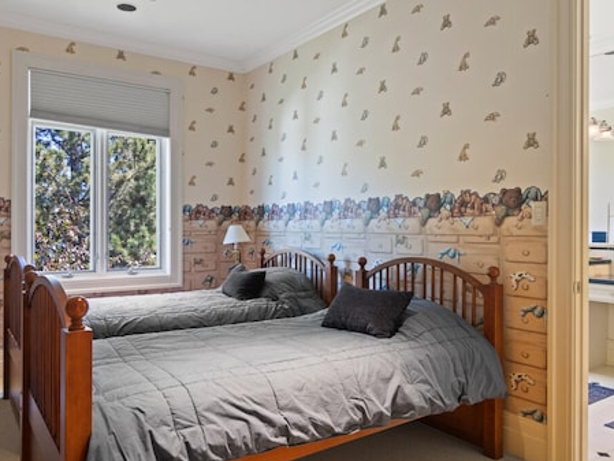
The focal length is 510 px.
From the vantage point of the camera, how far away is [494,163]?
279 cm

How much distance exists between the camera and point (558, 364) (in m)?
2.50

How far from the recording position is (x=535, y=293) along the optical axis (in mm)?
2588

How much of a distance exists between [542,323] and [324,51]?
2.57 meters

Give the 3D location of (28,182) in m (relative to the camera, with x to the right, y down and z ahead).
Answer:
(-2.20, -0.38, 3.98)

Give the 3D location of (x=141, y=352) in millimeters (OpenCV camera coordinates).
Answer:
(-747, 548, 2290)

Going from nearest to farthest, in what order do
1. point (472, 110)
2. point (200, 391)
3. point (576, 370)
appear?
1. point (200, 391)
2. point (576, 370)
3. point (472, 110)

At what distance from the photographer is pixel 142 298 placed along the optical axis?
11.8 ft

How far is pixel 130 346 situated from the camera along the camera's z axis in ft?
7.83

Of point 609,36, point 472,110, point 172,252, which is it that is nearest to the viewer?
point 472,110

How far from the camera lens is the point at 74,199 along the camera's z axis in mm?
4280

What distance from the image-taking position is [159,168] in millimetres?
4686

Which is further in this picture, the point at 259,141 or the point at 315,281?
the point at 259,141

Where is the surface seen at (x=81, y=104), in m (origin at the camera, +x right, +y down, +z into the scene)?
(-1.87, -1.04, 4.19)

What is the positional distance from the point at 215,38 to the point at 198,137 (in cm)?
90

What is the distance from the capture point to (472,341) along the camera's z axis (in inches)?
102

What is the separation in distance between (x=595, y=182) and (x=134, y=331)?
488cm

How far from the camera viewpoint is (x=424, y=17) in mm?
3185

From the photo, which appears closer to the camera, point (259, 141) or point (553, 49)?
point (553, 49)

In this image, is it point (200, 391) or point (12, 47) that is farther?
point (12, 47)

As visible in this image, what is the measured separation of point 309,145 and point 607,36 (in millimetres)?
2381

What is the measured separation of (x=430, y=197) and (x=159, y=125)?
2628mm

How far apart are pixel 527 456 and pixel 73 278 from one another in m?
3.53
